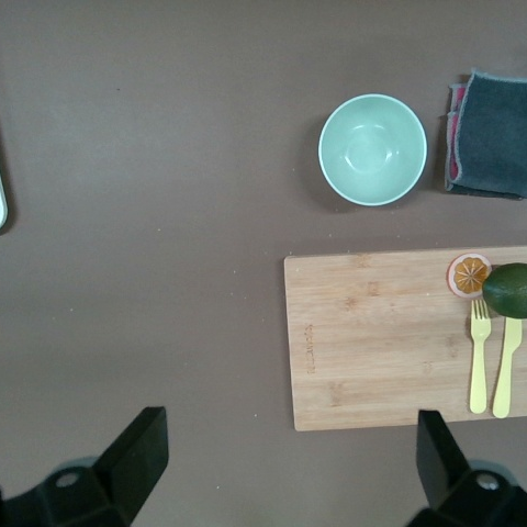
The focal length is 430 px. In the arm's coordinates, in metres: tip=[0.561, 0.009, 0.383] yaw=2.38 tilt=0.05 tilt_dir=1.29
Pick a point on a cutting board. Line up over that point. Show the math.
Cutting board: at (379, 328)
Where the gripper would land: (306, 266)
Offset right in the picture ≈ 0.093 m
Offset up in the picture ≈ -0.084 m
Picture right, in the arm's axes = (cos(yaw), sin(yaw)) = (cos(2.38), sin(2.38)) = (-0.724, 0.690)
Picture up, in the arm's axes = (-sin(yaw), cos(yaw)) = (-0.690, -0.724)
Move = offset right · picture right + offset up · picture up = 0.093 · (-0.724, 0.690) + (-0.084) · (-0.690, -0.724) = (-0.009, 0.125) m
Goal = tip + move = (0.561, 0.009) + (-0.009, 0.125) = (0.552, 0.134) m
Distance to move = √((-0.009)² + 0.125²) = 0.125 m
Lined up before moving (within 0.02 m)? 0.125 ≥ 0.02, so no
